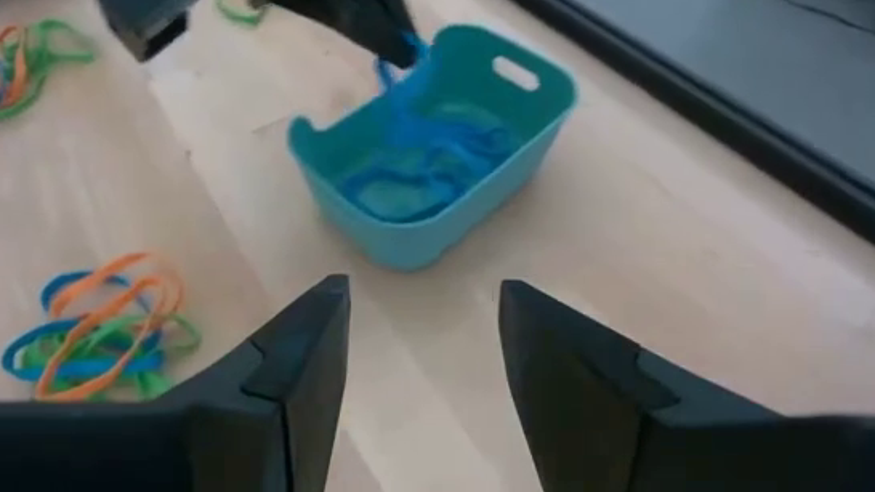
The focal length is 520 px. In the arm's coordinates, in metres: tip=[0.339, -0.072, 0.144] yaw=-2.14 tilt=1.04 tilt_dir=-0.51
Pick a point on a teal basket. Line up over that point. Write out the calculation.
Teal basket: pixel (465, 90)
Going straight down, the gripper lands at: (438, 468)
Offset right in the picture ≈ 0.035 m
Offset up in the picture ≈ 0.230 m
Picture right, in the arm's axes = (cos(yaw), sin(yaw)) = (cos(-2.14), sin(-2.14)) = (-0.539, -0.842)
Picture up, in the arm's axes = (-sin(yaw), cos(yaw)) = (0.842, -0.539)
Move = offset right · picture right + offset up · picture up = 0.035 · (-0.539, -0.842) + 0.230 · (0.842, -0.539) = (0.175, -0.153) m
Target = tip + move = (0.339, -0.072) + (0.175, -0.153) = (0.514, -0.225) m
Distance to move = √(0.175² + (-0.153)²) = 0.232 m
Already lined up (within 0.02 m)? 0.232 ≥ 0.02, so no
